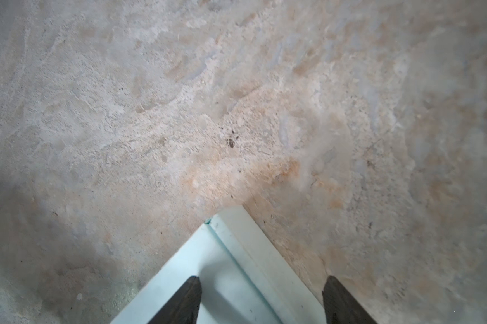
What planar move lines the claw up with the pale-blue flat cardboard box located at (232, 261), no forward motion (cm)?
1.2 cm left, 1.2 cm up

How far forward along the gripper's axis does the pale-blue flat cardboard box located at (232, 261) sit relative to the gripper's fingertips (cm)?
0.5 cm

